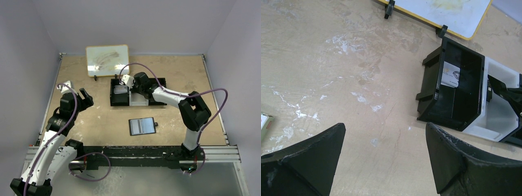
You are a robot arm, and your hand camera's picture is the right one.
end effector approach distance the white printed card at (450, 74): 9.4 in
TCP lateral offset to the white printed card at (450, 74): 6.1 in to the right
